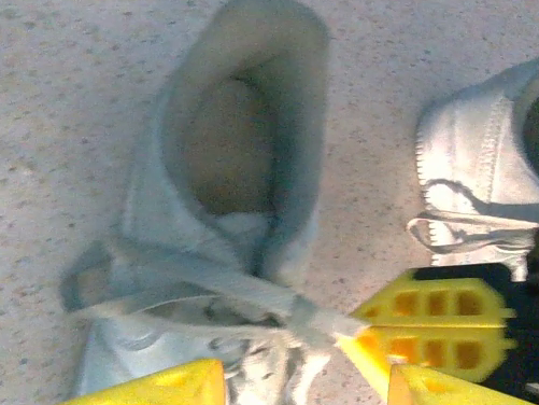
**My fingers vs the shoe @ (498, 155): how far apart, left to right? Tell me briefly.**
My estimate is 11.8 cm right.

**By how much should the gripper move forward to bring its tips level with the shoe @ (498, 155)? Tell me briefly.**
Approx. 18.7 cm.

